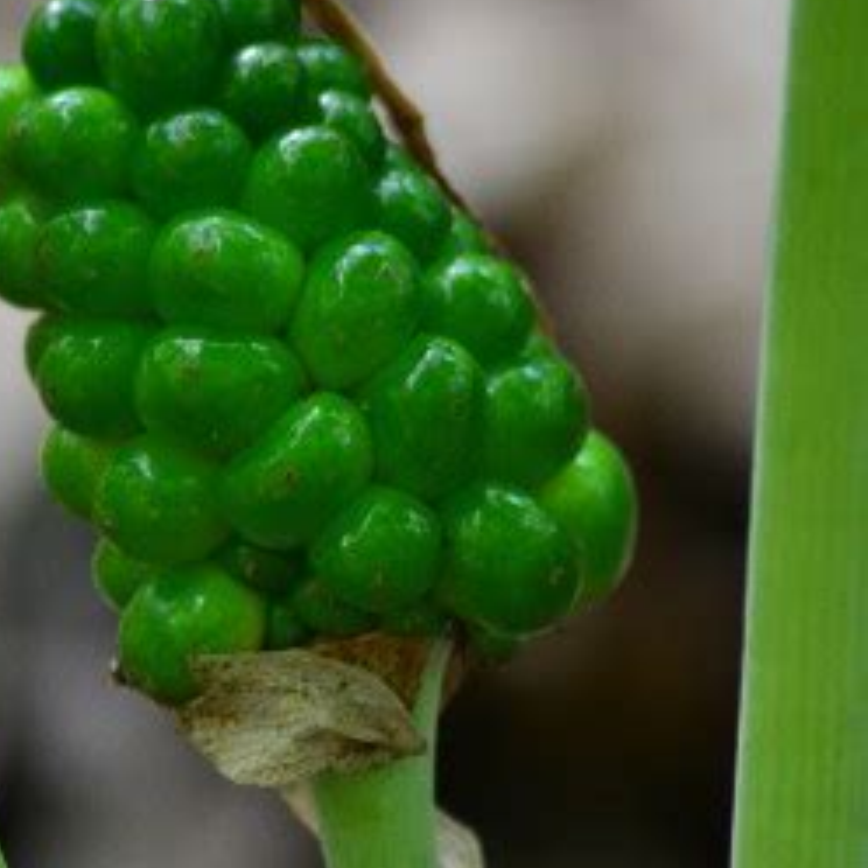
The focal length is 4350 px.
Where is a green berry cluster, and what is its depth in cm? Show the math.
Pixel: (271, 337)
Edge pixels: (47, 1), (495, 652)
Size in pixels = √((495 - 47)² + (652 - 1)²) = 790 px
True size ≈ 4.3 cm
Depth = focal length · true size / size in pixels = 4350 · 4.3 / 790 = 23.7 cm
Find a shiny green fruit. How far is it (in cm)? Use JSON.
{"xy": [215, 390], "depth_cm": 23.2}
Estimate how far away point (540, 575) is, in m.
0.238
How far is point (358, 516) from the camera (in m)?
0.234
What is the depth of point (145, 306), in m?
0.238
